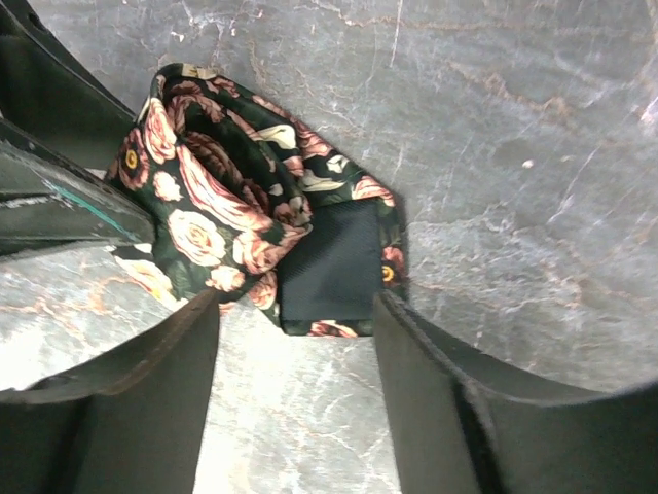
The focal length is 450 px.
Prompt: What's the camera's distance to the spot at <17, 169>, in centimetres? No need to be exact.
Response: 14 centimetres

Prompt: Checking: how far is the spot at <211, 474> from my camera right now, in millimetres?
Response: 216 millimetres

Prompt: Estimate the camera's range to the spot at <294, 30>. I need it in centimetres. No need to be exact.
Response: 20 centimetres

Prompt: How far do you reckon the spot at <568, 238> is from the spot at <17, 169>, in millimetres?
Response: 192 millimetres

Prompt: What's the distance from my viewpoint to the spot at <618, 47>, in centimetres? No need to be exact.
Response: 16 centimetres

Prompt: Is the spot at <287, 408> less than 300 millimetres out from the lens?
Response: yes

